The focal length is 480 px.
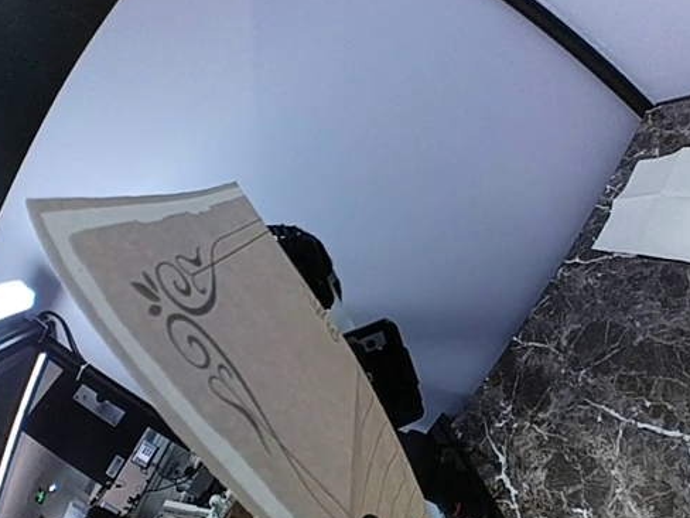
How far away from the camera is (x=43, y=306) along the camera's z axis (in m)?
0.783

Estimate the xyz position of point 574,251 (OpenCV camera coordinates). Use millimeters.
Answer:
(393, -17, 768)

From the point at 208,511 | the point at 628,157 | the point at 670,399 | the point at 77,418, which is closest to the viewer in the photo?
the point at 670,399

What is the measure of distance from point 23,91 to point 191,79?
2868 mm

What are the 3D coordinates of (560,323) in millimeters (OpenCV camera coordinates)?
(330, 95, 688)

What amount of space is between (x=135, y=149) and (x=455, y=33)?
595 millimetres

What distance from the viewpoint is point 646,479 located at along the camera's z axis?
376 millimetres

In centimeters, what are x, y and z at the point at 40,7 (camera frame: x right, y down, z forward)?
(-194.8, -163.9, 241.7)

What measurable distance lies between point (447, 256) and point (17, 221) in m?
0.790

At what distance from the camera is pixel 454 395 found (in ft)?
2.773

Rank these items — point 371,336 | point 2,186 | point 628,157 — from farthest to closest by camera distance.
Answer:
point 2,186, point 628,157, point 371,336

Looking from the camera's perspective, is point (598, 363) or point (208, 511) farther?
point (208, 511)

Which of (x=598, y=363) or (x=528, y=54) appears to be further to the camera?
(x=528, y=54)

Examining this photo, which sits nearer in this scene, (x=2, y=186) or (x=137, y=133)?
(x=137, y=133)

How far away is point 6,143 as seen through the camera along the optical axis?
2.822m

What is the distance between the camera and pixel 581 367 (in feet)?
1.909

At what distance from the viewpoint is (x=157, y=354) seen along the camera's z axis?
74 mm

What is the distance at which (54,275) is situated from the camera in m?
0.780

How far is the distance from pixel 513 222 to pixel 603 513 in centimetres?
53.2

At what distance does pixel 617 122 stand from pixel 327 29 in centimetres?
57.5

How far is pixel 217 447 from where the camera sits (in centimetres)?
7.1

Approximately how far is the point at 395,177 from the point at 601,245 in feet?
1.174

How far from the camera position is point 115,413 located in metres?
0.915
